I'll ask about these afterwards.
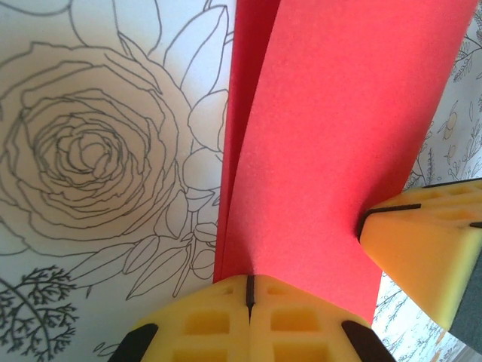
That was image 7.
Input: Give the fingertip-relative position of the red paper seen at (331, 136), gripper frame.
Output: The move is 2.6 centimeters to the right, 4.4 centimeters up and 2.1 centimeters forward.
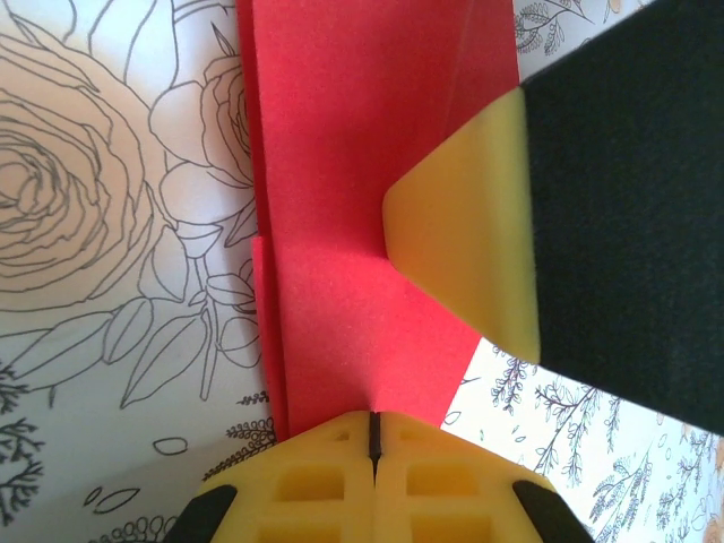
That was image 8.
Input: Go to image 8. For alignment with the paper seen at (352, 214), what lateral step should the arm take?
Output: 0.5 centimeters to the left, approximately.
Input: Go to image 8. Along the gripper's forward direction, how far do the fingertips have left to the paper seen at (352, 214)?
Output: 1.9 centimeters.
